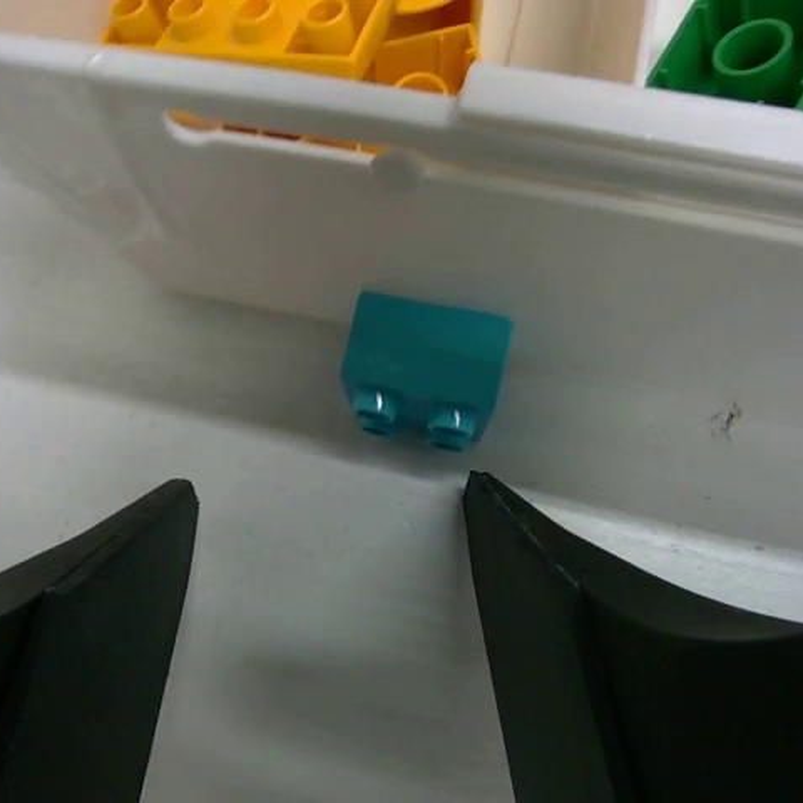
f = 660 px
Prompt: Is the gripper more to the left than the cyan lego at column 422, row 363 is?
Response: yes

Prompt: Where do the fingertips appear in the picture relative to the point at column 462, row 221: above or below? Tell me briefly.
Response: The fingertips appear below the point at column 462, row 221 in the picture.

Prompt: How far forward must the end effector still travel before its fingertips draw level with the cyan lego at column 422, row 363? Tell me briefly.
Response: 0.9 centimeters from the fingertips.

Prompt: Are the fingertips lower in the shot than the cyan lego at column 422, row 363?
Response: Yes.

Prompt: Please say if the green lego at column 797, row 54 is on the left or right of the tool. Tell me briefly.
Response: Right, I think.

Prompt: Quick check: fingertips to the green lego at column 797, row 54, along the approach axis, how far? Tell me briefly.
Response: The green lego at column 797, row 54 is 5.3 centimeters ahead.

